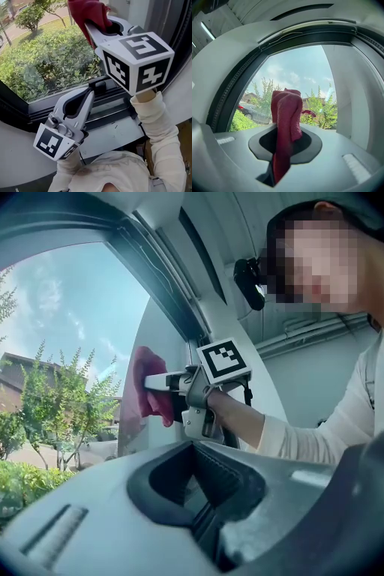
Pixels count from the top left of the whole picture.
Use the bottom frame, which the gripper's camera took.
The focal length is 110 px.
Of the spot at (289, 349) and the spot at (265, 436), the shallower in depth is the spot at (265, 436).
Checking the cloth at (141, 367) against the spot at (233, 377), the farther from the camera turns out to be the cloth at (141, 367).
Of the spot at (211, 293) and the spot at (225, 377), the lower depth value goes to the spot at (225, 377).
A straight line from the spot at (233, 377) to the cloth at (141, 367) would be eighteen centimetres long.
